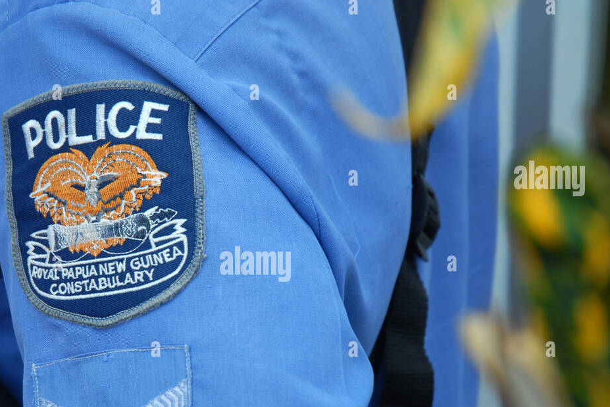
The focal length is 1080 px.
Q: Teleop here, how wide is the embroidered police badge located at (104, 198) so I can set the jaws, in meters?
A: 0.084 m
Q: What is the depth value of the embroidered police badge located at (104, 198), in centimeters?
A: 45.6 cm
